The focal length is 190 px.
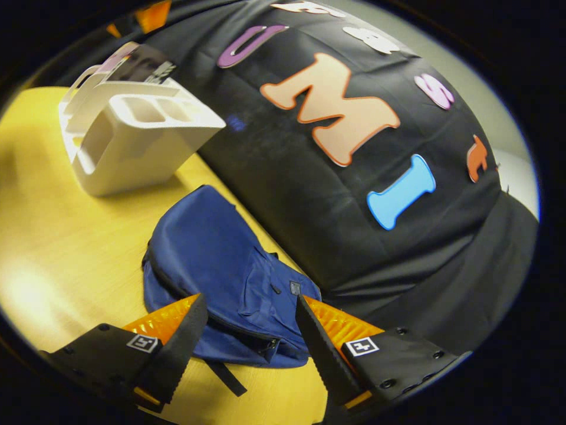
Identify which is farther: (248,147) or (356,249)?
(356,249)

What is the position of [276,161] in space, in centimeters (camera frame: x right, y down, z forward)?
(-1.5, -16.6, 52.5)

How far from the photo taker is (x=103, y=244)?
149 millimetres

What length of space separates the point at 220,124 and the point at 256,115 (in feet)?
0.832

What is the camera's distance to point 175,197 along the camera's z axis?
1.043 feet

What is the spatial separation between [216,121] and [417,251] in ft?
2.525

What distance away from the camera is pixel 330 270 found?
2.005 ft

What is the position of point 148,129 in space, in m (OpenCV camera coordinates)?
(-0.134, -0.101, 0.140)

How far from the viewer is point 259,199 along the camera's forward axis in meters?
0.564

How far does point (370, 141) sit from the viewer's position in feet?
1.569

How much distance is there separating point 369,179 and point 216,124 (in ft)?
1.455

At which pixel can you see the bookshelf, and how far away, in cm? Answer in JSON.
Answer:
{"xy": [132, 141], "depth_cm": 13.9}

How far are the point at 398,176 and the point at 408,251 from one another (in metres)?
0.304

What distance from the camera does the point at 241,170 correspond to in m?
0.539

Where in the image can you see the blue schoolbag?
(214, 260)

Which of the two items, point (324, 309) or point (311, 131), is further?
point (311, 131)

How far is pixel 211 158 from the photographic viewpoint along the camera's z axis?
1.758ft

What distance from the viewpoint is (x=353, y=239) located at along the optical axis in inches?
22.44

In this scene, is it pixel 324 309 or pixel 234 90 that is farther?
pixel 234 90
